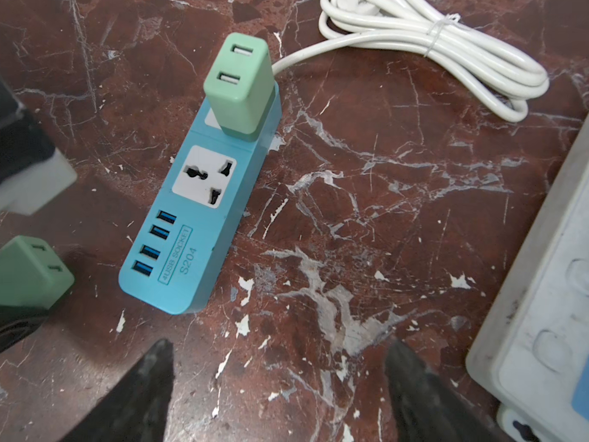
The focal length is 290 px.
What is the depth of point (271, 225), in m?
0.207
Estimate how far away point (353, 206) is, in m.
0.206
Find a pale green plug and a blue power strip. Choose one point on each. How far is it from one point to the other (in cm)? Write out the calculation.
Pale green plug: at (239, 83), depth ≈ 15.4 cm
Blue power strip: at (171, 267), depth ≈ 17.2 cm
Difference in the image plane ≈ 10.6 cm
Depth difference = 17.2 - 15.4 = 1.8 cm
Distance = √(difference in the image plane² + depth difference²) = √(10.6² + 1.8²) = 10.8 cm
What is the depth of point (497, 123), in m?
0.217
